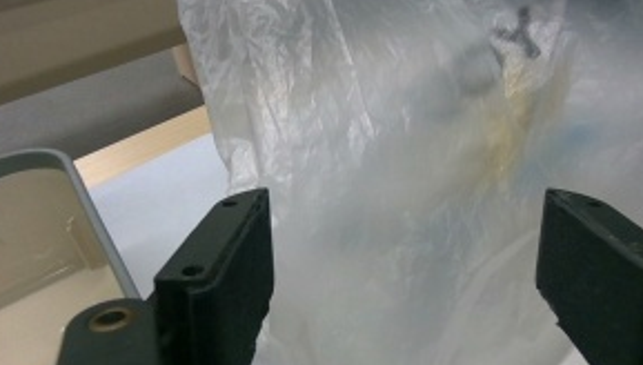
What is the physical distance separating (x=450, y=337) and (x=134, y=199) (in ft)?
0.88

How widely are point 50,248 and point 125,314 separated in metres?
0.29

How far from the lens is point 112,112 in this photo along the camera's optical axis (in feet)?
6.95

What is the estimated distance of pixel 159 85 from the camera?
226.7cm

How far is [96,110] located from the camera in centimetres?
214.7

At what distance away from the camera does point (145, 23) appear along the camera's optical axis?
1578mm

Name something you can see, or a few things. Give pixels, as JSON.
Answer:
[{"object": "bag", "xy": [452, 90]}]

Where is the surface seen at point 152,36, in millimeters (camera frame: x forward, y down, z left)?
(1610, -467, 536)

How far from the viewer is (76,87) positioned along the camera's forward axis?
7.688ft

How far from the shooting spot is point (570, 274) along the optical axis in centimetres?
9.7

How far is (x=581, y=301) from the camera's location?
8.9 cm

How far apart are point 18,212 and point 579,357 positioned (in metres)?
0.33

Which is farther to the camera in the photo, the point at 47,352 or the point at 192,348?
the point at 47,352

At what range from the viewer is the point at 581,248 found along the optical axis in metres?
0.09

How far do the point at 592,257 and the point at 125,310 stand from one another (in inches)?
3.13

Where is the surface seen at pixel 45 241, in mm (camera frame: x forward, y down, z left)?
(318, 37, 172)

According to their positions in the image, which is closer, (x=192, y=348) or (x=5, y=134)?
(x=192, y=348)

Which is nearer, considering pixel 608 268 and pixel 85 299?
pixel 608 268
